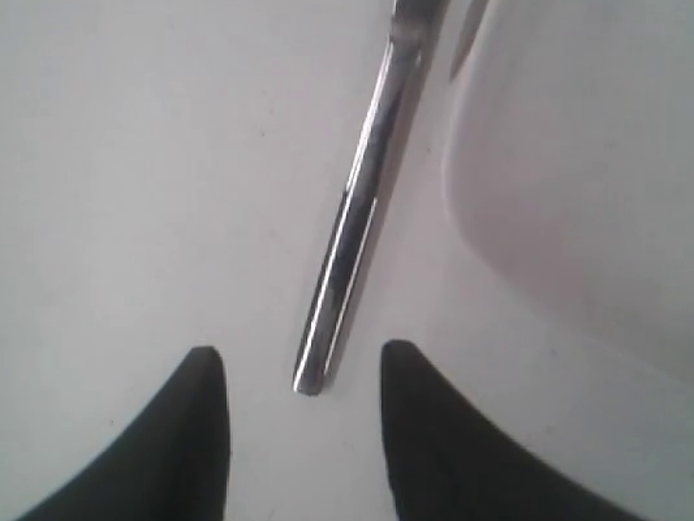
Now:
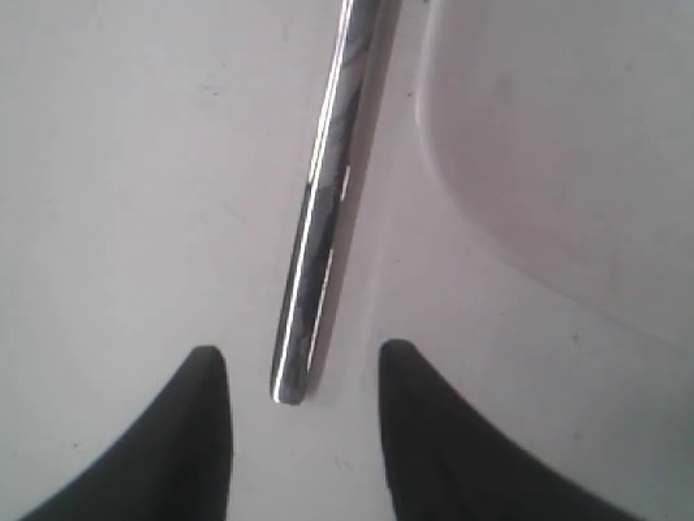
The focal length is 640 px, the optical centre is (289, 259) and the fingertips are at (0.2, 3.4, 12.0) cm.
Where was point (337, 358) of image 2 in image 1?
[352, 356]
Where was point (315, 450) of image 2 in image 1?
[327, 434]
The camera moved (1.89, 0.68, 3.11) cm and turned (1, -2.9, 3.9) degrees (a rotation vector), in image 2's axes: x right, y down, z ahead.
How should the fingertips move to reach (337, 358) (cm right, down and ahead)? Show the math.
Same point in image 1: (352, 356)
Lens distortion: small
With the camera's turn undone = (352, 356) rotated by (-1, 2.9, -3.9) degrees = (392, 362)
Parallax in x = 392 - 337 = 55 px
Pixels from centre = 392 - 289 = 103 px
Depth = (focal length * move right - pixels from centre * move ahead) / parallax = (640 * 1.89 - 103 * 3.11) / 55 = (1209.6 - 320.33) / 55 = 889.27 / 55 = 16.2 cm
Right of the camera = (x - centre x) * depth / focal length = (337 - 289) * 16.2 / 640 = 1.2 cm
Down from the camera = (y - centre y) * depth / focal length = (358 - 259) * 16.2 / 640 = 2.5 cm
Offset = (right, down, depth) - fingertips = (1.2, 2.5, 16.2) - (0.2, 3.4, 12.0) = (1.0, -0.9, 4.2) cm
Between the fingers? no
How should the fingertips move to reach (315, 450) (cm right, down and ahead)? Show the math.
Same point in image 1: (327, 434)
Lens distortion: small
With the camera's turn undone = (327, 434) rotated by (-1, 2.9, -3.9) degrees = (372, 443)
Parallax in x = 372 - 315 = 57 px
Pixels from centre = 372 - 289 = 83 px
Depth = (focal length * move right - pixels from centre * move ahead) / parallax = (640 * 1.89 - 83 * 3.11) / 57 = (1209.6 - 258.13) / 57 = 951.47 / 57 = 16.7 cm
Right of the camera = (x - centre x) * depth / focal length = (315 - 289) * 16.7 / 640 = 0.7 cm
Down from the camera = (y - centre y) * depth / focal length = (450 - 259) * 16.7 / 640 = 5.0 cm
Offset = (right, down, depth) - fingertips = (0.7, 5.0, 16.7) - (0.2, 3.4, 12.0) = (0.5, 1.6, 4.7) cm
Between the fingers? no
